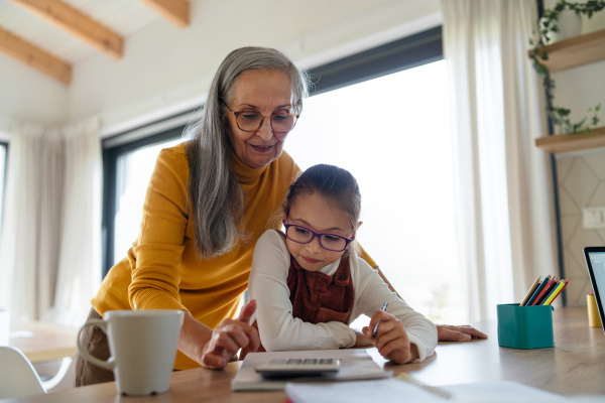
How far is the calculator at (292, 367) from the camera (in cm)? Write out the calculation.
Edges: (255, 370), (339, 365)
Real span across the view ≈ 10.2 cm
Span in pixels = sqrt((339 - 255)^2 + (370 - 365)^2) = 84 px
Focal length ≈ 490 px
Distance from the camera = focal length * real span / span in pixels = 490 * 10.2 / 84 = 59.5 cm
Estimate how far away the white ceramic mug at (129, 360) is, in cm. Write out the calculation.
Edges: (77, 346), (177, 346)
Real span across the view ≈ 11.6 cm
Span in pixels = 177 - 77 = 100 px
Distance from the camera = focal length * real span / span in pixels = 490 * 11.6 / 100 = 56.8 cm
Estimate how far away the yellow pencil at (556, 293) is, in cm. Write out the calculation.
Edges: (566, 279), (545, 305)
Real span across the view ≈ 6.5 cm
Span in pixels = sqrt((566 - 545)^2 + (305 - 279)^2) = 33 px
Distance from the camera = focal length * real span / span in pixels = 490 * 6.5 / 33 = 96.5 cm
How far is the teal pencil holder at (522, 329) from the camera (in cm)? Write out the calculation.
Edges: (497, 326), (552, 326)
Real span across the view ≈ 10.1 cm
Span in pixels = 552 - 497 = 55 px
Distance from the camera = focal length * real span / span in pixels = 490 * 10.1 / 55 = 90.0 cm
